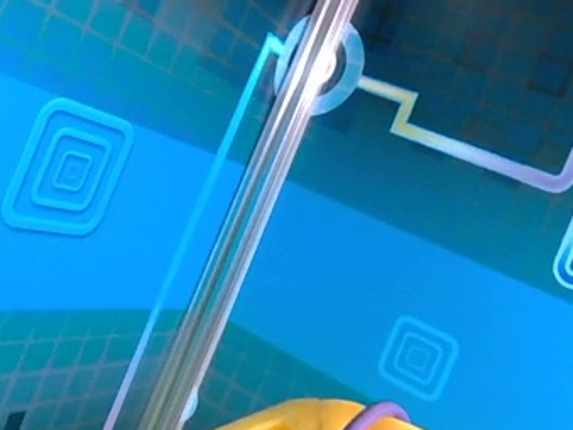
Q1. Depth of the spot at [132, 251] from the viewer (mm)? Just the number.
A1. 688

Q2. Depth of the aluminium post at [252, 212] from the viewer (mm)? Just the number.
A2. 797

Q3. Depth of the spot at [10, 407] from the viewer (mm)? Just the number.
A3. 628

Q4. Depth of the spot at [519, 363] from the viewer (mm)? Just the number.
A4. 676

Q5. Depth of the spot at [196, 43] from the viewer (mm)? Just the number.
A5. 643

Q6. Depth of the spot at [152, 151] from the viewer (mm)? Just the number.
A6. 654

